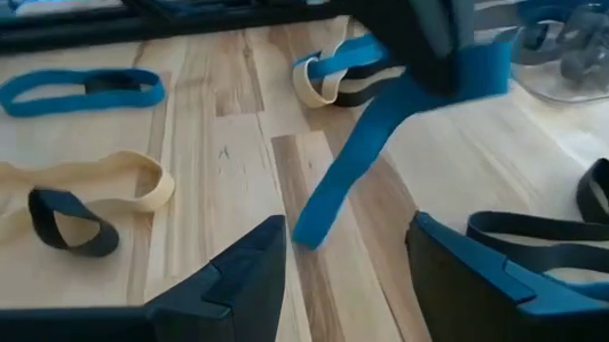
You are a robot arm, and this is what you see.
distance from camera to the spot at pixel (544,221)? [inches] Roughly 8.6 inches.
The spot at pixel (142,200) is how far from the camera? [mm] 248 millimeters, roughly.
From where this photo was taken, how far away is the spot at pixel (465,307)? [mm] Maybe 71 millimeters.
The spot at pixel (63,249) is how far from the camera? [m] Its depth is about 0.235 meters.
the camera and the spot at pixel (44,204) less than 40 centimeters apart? yes
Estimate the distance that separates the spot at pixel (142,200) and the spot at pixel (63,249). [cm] I'd say 5.4 centimeters.
